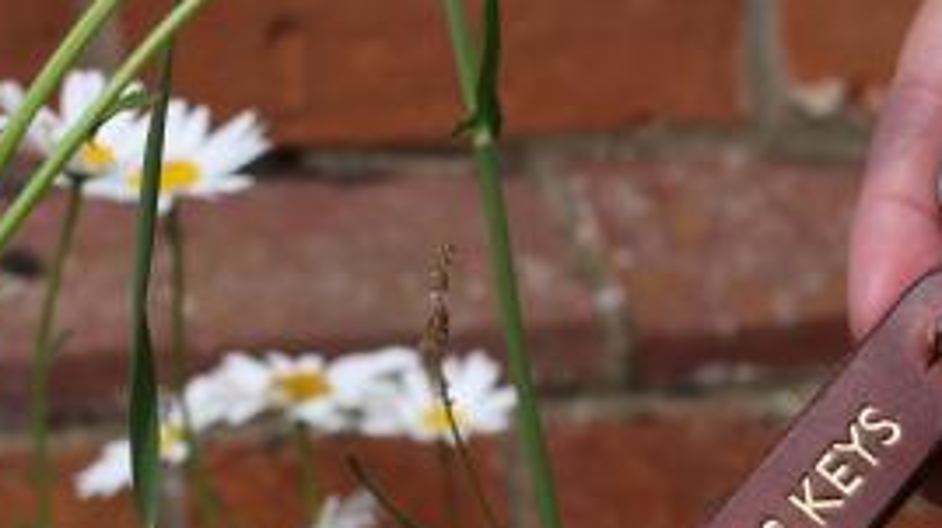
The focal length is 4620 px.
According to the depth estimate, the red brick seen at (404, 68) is 1.41 m from the camera.
